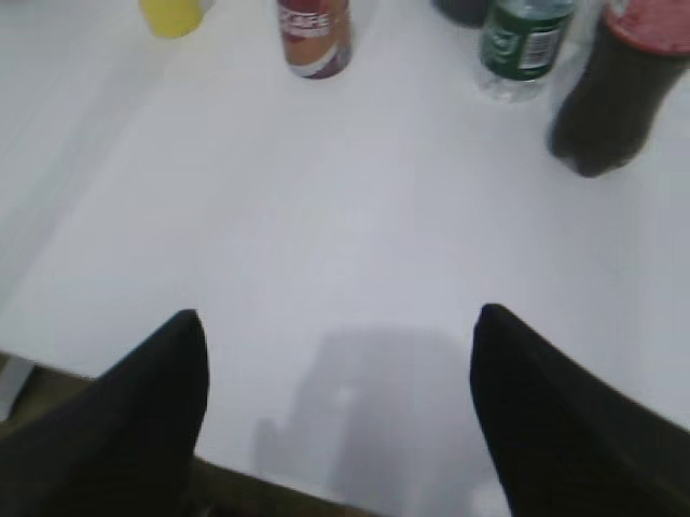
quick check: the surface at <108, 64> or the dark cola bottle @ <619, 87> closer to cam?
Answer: the dark cola bottle @ <619, 87>
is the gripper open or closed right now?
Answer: The gripper is open, with a wide gap between its two fingers.
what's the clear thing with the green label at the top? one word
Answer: bottle
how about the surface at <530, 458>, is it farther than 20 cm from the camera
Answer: nope
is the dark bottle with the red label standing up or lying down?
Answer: standing upright
